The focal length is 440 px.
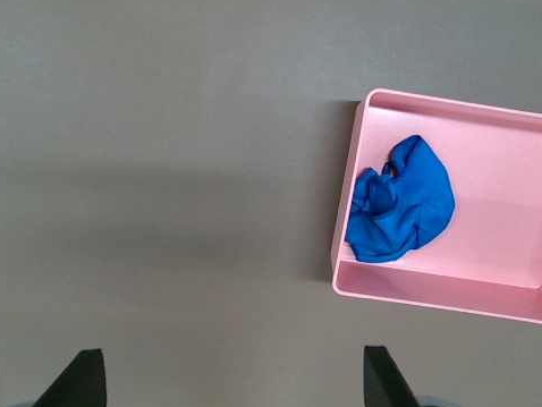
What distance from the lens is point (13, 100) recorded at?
585 mm

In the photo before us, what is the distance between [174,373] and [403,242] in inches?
15.38

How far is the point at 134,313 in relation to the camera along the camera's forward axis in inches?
25.40

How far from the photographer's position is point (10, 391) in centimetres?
67.5

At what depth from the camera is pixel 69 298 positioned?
642 mm

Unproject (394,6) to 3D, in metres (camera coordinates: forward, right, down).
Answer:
(0.556, 0.157, -0.252)

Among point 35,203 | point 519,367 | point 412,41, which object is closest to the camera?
point 412,41

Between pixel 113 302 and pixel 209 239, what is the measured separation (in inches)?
6.81

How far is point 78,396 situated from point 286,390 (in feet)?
1.94

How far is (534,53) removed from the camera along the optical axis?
566mm

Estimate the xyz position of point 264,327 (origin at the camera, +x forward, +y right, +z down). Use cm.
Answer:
(64.7, -0.9, 18.1)

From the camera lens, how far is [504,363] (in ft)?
2.15

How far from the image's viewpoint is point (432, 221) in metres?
0.58

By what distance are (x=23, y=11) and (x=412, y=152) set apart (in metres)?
0.54

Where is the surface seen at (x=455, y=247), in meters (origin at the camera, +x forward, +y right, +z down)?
(0.618, 0.258, 0.062)

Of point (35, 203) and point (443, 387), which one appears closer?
point (35, 203)

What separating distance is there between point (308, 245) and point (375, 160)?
149mm

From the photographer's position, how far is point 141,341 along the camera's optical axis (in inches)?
25.77

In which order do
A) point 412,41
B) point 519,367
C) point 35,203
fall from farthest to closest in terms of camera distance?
point 519,367, point 35,203, point 412,41

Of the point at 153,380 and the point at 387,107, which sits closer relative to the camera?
the point at 387,107

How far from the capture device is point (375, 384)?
13.3 cm

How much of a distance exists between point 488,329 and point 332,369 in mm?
234

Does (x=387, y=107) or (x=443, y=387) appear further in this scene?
(x=443, y=387)
